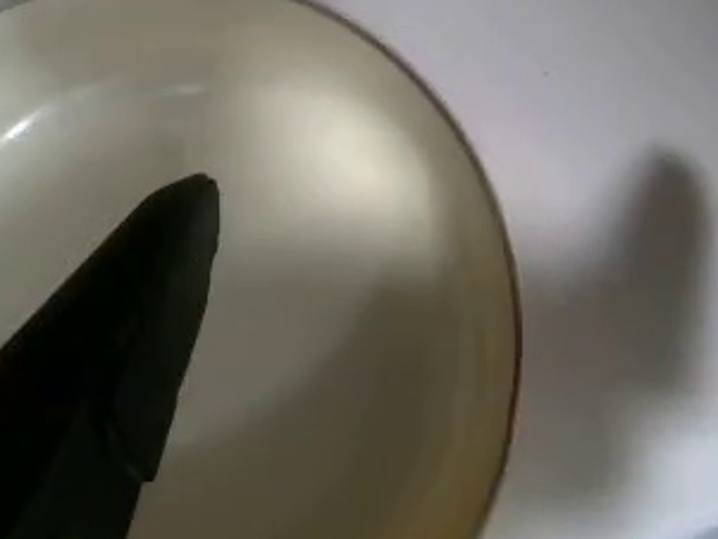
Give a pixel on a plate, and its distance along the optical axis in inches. (275, 106), 6 inches
